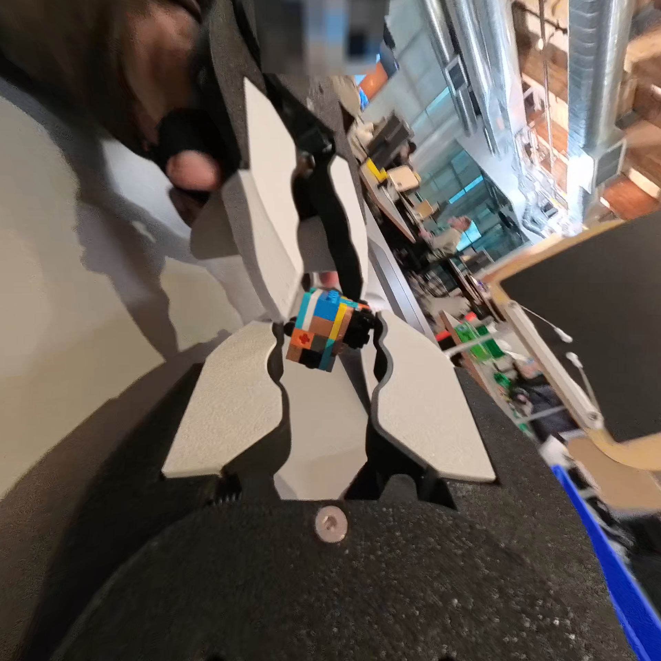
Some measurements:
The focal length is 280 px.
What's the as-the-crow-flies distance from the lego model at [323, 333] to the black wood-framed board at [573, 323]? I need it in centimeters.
49.1 cm
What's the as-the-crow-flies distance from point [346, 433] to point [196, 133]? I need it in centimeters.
21.6 cm
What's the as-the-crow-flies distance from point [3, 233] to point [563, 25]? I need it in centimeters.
573.5 cm
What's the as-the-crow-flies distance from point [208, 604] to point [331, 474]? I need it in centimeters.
17.0 cm
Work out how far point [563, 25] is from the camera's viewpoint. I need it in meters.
3.373 m
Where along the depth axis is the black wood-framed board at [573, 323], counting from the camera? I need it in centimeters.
43.3 cm
